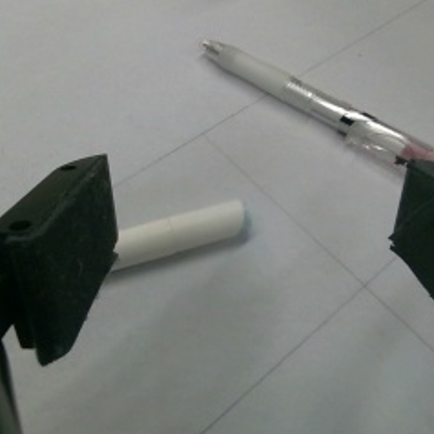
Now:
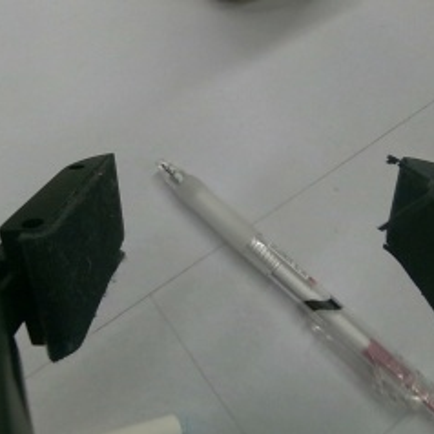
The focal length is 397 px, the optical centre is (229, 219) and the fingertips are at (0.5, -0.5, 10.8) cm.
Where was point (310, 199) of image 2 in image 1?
[338, 62]
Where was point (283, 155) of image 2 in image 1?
[309, 36]
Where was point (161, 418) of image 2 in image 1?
[225, 203]
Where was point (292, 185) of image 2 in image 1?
[320, 54]
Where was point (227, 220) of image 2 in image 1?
[265, 74]
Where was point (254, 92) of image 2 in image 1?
out of view
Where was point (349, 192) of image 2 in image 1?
[372, 56]
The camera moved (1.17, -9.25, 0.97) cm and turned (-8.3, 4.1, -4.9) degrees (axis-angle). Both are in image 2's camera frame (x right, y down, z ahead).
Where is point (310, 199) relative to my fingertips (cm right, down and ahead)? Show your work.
In image 1: (338, 62)
Lens distortion: small
Without the rotation = (338, 62) rotated by (8.3, -4.1, 4.9) degrees = (331, 4)
Disparity in y = 4 − 199 = -195 px
Pixels from centre = 4 − 219 = -215 px
Depth = (focal length × move down − pixels from centre × move ahead) / disparity = (397 × (-9.25) − (-215) × 0.97) / (-195) = (-3672.25 − (-208.55)) / (-195) = -3463.7 / (-195) = 17.8 cm
Right of the camera = (x − centre x) × depth / focal length = (310 − 229) × 17.8 / 397 = 3.6 cm
Down from the camera = (y − centre y) × depth / focal length = (199 − 219) × 17.8 / 397 = -0.9 cm
Offset = (right, down, depth) − fingertips = (3.6, -0.9, 17.8) − (0.5, -0.5, 10.8) = (3.1, -0.4, 7.0) cm
Would closing now pinch that exact spot? no
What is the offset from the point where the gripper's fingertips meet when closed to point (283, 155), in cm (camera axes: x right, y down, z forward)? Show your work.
In image 1: (309, 36)
Lens distortion: small
Without the rotation = (309, 36) rotated by (8.3, -4.1, 4.9) degrees = (304, -29)
Disparity in y = -29 − 155 = -184 px
Pixels from centre = -29 − 219 = -248 px
Depth = (focal length × move down − pixels from centre × move ahead) / disparity = (397 × (-9.25) − (-248) × 0.97) / (-184) = (-3672.25 − (-240.56)) / (-184) = -3431.69 / (-184) = 18.7 cm
Right of the camera = (x − centre x) × depth / focal length = (283 − 229) × 18.7 / 397 = 2.5 cm
Down from the camera = (y − centre y) × depth / focal length = (155 − 219) × 18.7 / 397 = -3.0 cm
Offset = (right, down, depth) − fingertips = (2.5, -3.0, 18.7) − (0.5, -0.5, 10.8) = (2.0, -2.5, 7.9) cm
Would closing now pinch that exact spot? no
